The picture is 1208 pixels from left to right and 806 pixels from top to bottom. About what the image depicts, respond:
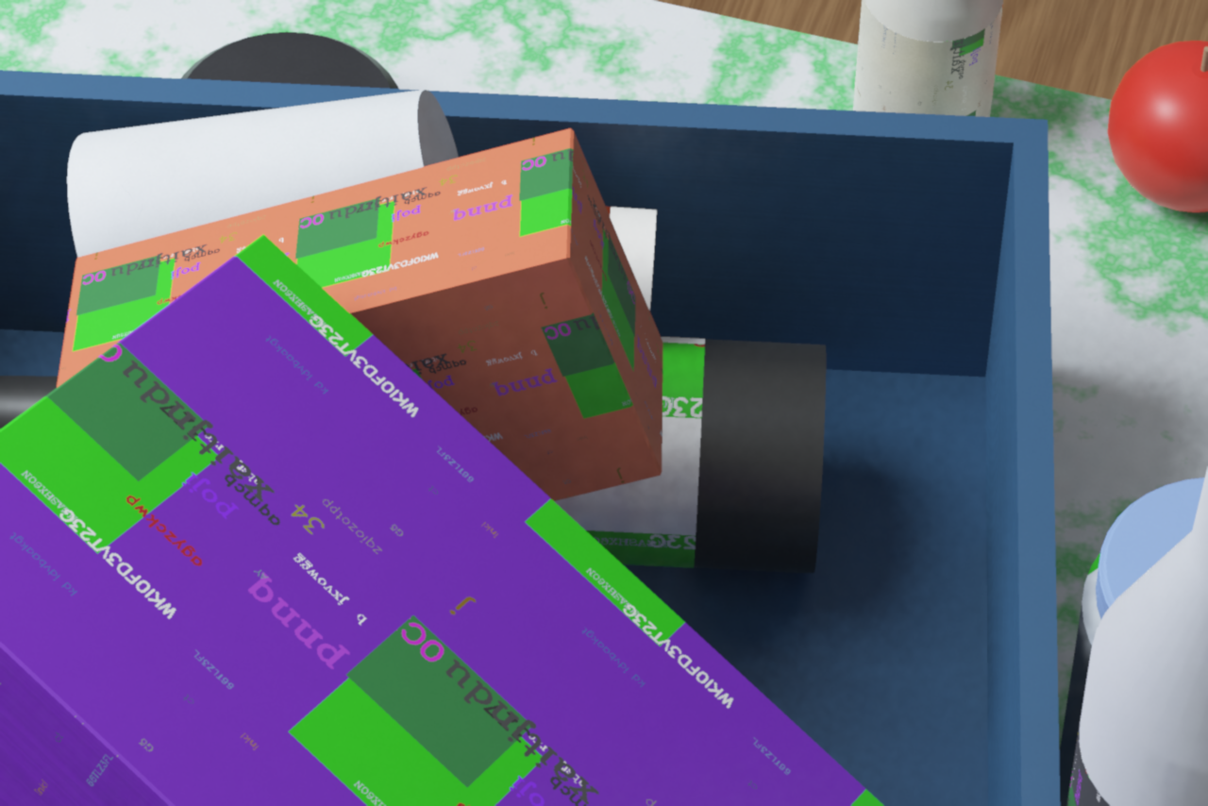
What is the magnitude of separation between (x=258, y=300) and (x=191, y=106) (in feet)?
0.670

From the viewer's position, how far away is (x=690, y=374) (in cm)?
158.7

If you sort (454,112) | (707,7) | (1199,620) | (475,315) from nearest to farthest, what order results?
(1199,620) → (475,315) → (454,112) → (707,7)

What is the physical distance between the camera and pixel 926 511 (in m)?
1.650

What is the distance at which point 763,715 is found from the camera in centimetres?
141.1

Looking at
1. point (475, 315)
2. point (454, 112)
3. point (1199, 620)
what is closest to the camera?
point (1199, 620)

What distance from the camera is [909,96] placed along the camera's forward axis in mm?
1731

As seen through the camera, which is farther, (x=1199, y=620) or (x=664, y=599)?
(x=664, y=599)

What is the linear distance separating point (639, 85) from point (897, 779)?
32.8 cm

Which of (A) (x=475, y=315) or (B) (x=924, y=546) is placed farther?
(B) (x=924, y=546)

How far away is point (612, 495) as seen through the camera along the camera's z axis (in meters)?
1.580

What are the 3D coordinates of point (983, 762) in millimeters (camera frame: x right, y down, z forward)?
(123, 117, 1581)

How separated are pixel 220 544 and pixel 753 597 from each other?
31.5 cm

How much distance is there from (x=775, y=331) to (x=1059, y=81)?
102.5 centimetres

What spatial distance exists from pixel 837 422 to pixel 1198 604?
35.5 cm

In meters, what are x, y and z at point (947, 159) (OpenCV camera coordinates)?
(0.114, -0.080, 1.610)

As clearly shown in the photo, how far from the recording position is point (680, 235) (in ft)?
5.391

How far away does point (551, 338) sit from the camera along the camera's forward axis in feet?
4.812

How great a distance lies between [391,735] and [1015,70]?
1397 millimetres

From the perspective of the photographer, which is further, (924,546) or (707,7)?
(707,7)

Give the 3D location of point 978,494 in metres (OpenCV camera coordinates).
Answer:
(0.127, 0.031, 1.655)

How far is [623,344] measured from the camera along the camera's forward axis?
1.491m

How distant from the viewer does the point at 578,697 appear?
4.529 feet
